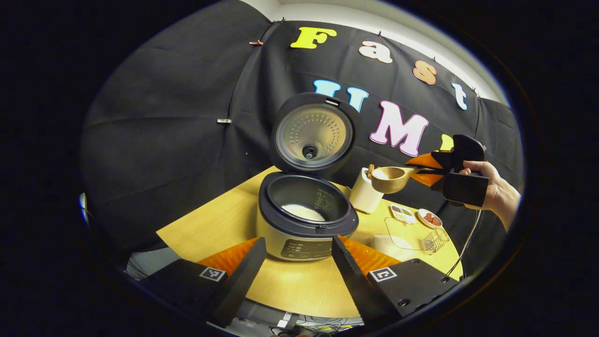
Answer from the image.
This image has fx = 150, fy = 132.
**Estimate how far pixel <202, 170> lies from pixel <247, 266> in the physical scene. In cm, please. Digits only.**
88.4

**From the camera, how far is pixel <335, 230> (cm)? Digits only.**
25.7

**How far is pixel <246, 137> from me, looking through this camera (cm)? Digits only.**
89.8

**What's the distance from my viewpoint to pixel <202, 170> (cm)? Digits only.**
77.5

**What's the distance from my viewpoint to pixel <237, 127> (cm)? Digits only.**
87.5

